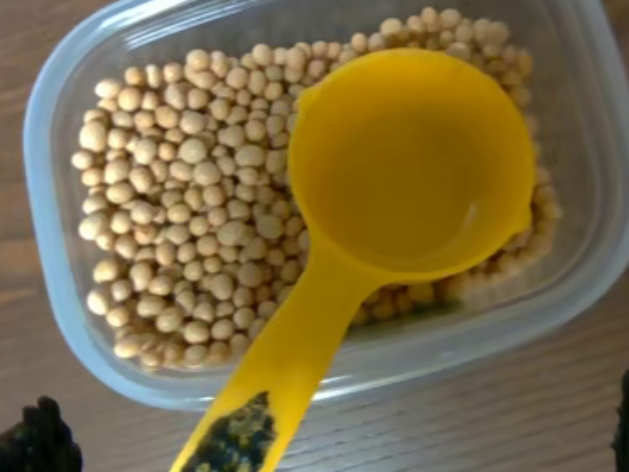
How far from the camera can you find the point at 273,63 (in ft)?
0.589

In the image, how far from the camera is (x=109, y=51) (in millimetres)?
158

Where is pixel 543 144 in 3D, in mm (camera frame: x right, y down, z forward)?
(71, -28, 168)

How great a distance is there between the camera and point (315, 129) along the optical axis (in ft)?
0.490

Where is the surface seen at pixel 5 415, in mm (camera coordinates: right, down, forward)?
(-126, 73, 224)

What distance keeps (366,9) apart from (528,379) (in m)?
0.141

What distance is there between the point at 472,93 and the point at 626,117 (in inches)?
1.54

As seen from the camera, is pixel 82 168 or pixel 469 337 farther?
pixel 82 168

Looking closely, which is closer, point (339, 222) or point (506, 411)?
point (339, 222)

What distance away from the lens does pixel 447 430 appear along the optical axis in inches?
7.92

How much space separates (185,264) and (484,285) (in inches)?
3.49

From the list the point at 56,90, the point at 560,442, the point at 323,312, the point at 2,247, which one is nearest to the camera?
the point at 323,312

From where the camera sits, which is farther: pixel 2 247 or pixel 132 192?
pixel 2 247

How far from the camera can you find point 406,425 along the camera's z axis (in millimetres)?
203

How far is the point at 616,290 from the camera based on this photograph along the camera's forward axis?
0.653 feet

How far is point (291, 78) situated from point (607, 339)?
147mm

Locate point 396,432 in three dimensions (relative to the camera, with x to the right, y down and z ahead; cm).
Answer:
(3.1, 7.4, 20.3)

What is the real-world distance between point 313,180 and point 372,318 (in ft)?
0.131

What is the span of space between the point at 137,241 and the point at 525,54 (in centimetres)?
12.8

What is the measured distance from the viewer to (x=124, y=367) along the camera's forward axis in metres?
0.144

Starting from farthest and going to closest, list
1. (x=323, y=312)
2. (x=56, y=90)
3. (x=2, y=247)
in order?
(x=2, y=247), (x=56, y=90), (x=323, y=312)

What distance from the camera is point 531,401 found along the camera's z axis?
0.198 metres

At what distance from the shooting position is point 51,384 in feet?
0.730
